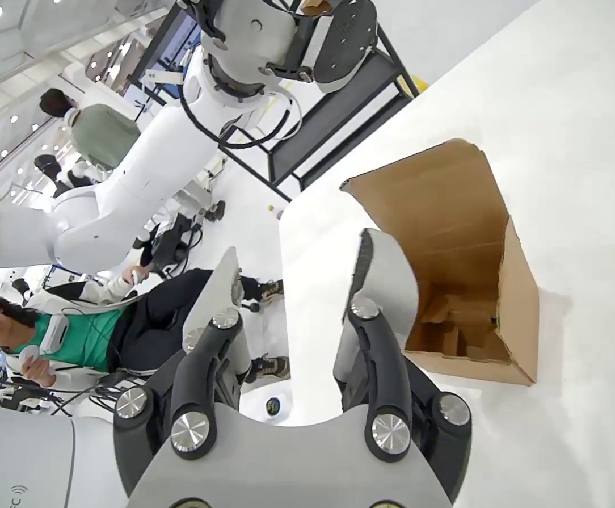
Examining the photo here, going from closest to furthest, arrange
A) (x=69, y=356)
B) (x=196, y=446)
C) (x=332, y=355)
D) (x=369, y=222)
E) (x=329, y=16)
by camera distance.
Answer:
(x=196, y=446) → (x=329, y=16) → (x=332, y=355) → (x=369, y=222) → (x=69, y=356)

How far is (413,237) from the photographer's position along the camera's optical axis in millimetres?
209

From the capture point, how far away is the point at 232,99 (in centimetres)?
25.8

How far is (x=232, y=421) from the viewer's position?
2.49 inches

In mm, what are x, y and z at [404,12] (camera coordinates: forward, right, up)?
(2032, 764, 1911)

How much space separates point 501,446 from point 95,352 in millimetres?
1431

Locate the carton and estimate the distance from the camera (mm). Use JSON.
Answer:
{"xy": [455, 225], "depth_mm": 184}

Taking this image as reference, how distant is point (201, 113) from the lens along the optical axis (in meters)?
0.28

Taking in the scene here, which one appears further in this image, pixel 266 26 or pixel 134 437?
pixel 266 26

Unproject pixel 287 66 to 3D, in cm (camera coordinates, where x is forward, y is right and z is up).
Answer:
(20.4, -1.7, 14.4)

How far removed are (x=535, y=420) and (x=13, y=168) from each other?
18.242 feet

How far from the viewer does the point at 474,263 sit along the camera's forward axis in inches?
8.35

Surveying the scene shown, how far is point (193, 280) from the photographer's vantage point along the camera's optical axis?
113.8 cm

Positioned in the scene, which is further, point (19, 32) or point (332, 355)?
point (19, 32)

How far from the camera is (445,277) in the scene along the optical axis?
24.0 centimetres

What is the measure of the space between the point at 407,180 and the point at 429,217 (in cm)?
3.7

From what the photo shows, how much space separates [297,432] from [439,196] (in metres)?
0.15

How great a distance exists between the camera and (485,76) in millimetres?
342
